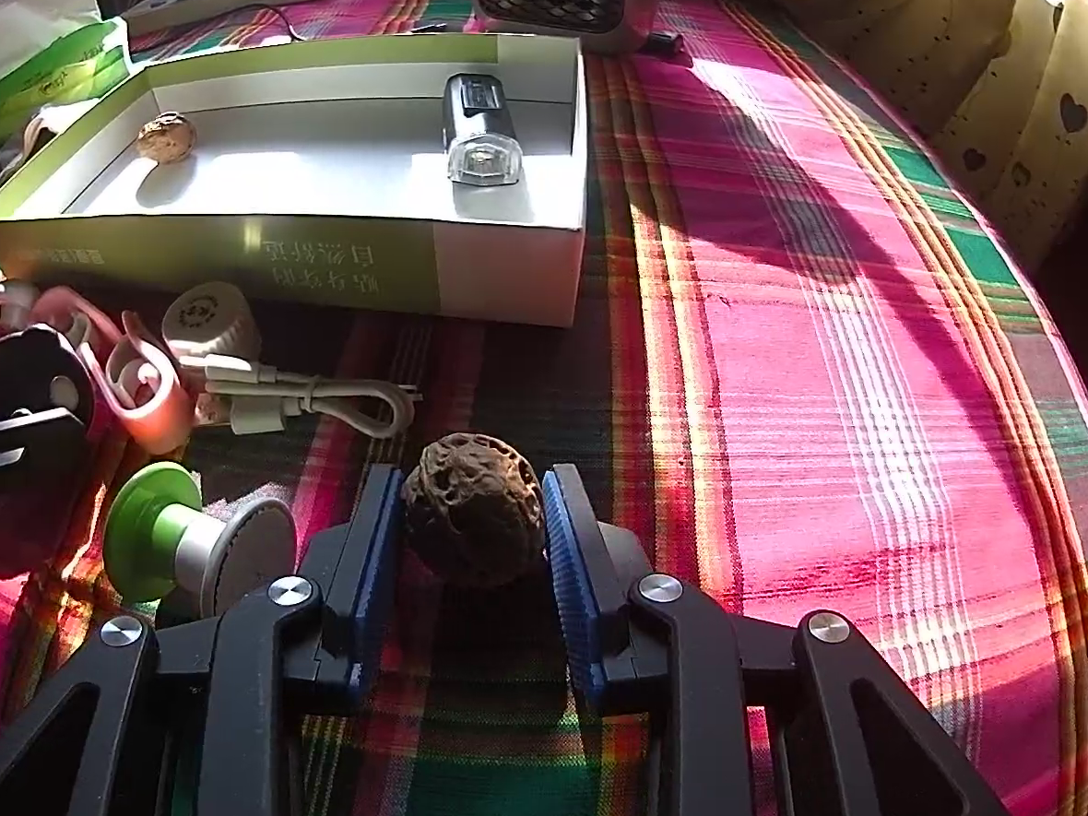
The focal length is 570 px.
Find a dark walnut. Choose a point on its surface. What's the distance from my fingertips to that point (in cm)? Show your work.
Where the fingertips would meet: pixel (470, 496), depth ~ 12.9 cm
Dark walnut: pixel (473, 496), depth ~ 10.3 cm
Forward = object depth - fingertip depth = 10.3 - 12.9 = -2.6 cm
Right of the fingertips ~ 0.0 cm
Down from the fingertips ~ -0.7 cm
Total distance = sqrt(forward**2 + right**2 + down**2) = sqrt((-2.6)**2 + 0.0**2 + (-0.7)**2) = 2.7 cm
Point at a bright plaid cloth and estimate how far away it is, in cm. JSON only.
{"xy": [806, 375], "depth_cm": 14.5}
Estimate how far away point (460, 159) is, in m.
0.198
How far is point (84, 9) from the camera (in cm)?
31.1
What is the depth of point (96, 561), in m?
0.116
